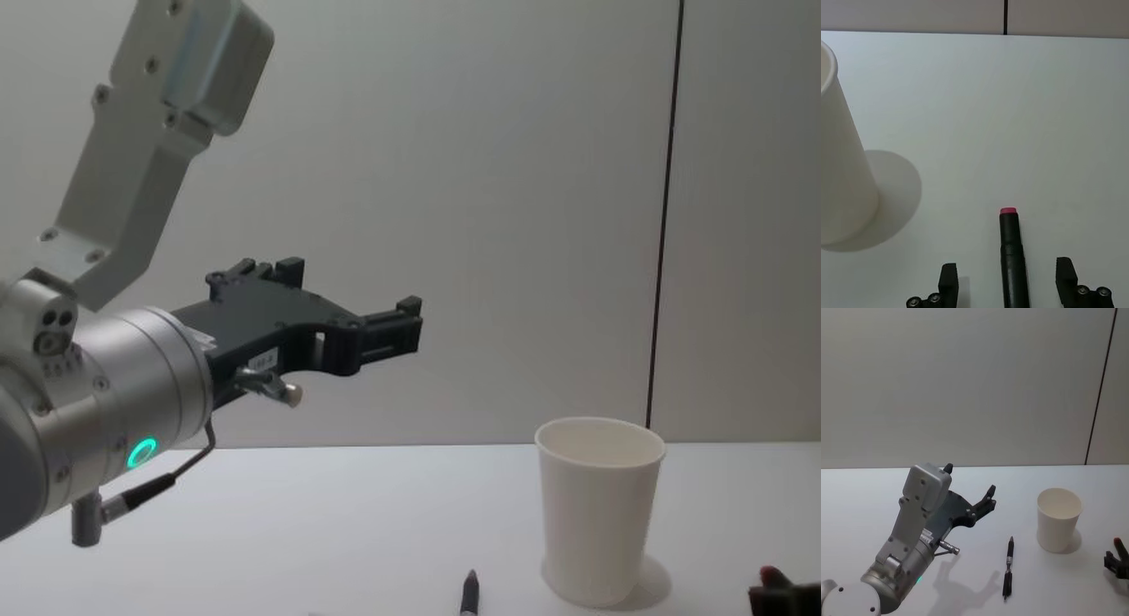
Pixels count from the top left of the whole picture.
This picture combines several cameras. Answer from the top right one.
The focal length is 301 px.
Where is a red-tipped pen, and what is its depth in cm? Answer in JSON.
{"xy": [1014, 286], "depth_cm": 18.8}
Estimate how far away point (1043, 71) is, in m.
0.338
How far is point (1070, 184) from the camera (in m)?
0.252
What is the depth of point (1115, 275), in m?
0.211
